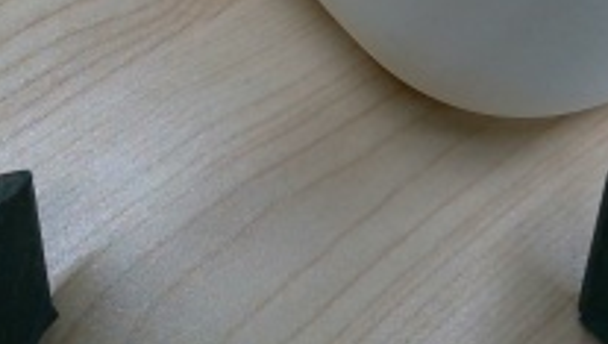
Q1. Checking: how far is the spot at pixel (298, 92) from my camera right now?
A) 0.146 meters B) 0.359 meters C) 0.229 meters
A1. A)

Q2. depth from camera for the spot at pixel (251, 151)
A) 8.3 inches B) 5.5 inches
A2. B)

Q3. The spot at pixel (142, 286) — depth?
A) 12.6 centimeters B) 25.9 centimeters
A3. A)

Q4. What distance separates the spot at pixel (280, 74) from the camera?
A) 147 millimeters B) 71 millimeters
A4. A)

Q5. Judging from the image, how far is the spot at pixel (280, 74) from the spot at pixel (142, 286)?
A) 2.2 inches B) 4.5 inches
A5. A)

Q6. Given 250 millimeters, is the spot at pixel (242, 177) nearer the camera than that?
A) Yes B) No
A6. A)

